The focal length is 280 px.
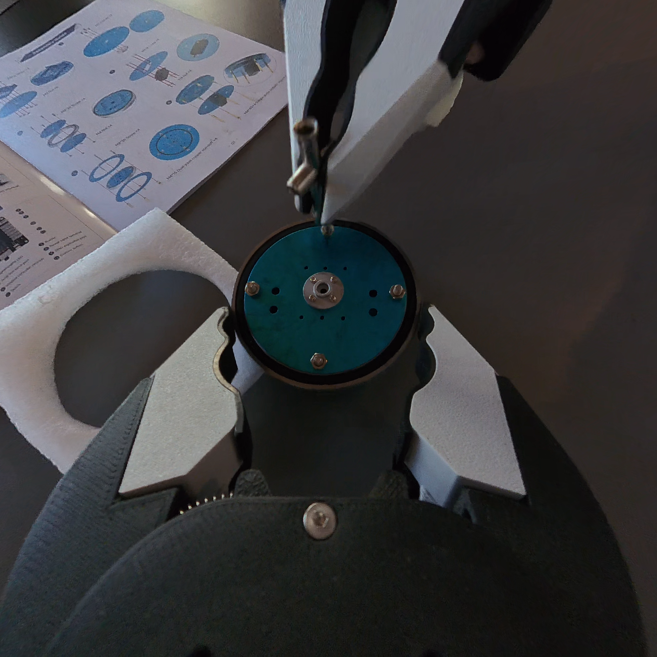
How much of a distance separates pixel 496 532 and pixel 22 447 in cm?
21.9

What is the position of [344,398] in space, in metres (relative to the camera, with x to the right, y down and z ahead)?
(0.008, 0.037, 0.145)

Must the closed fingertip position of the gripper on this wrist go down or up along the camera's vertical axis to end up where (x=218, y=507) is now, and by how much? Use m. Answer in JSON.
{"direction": "down", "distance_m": 0.048}

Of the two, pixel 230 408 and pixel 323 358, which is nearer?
pixel 230 408

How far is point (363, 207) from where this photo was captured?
18.4 cm

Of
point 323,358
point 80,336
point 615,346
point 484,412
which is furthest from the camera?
point 80,336

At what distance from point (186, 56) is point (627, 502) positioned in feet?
1.437

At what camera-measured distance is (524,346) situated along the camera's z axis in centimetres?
14.7

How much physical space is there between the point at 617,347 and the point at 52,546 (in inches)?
8.80

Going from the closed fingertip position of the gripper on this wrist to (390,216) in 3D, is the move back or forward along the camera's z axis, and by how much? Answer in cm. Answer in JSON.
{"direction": "forward", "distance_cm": 2.7}

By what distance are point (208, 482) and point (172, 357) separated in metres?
0.047

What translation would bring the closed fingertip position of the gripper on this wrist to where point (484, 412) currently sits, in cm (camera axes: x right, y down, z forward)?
(4.3, 3.7, -7.8)

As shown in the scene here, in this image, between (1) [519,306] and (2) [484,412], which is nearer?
(2) [484,412]

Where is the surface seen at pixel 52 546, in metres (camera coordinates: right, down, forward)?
(-0.051, 0.040, 0.051)

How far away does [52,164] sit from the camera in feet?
0.706

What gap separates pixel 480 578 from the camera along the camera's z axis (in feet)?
0.142

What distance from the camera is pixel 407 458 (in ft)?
0.243

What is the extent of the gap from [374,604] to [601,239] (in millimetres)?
219

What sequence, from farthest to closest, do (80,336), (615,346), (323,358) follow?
(80,336) → (615,346) → (323,358)

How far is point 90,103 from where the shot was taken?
0.238 m

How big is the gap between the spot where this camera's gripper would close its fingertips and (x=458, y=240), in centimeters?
9.2

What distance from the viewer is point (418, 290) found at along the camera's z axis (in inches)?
5.31

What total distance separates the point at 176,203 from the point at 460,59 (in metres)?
0.186

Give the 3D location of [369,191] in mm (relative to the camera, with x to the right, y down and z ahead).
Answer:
(28, -93, 188)

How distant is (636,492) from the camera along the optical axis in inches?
4.85

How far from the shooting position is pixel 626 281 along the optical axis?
154 millimetres

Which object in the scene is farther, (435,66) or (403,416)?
(403,416)
